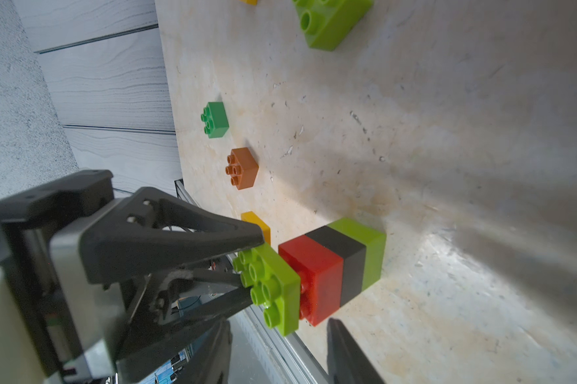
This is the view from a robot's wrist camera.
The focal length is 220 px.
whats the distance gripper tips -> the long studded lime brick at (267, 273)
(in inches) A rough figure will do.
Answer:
1 inch
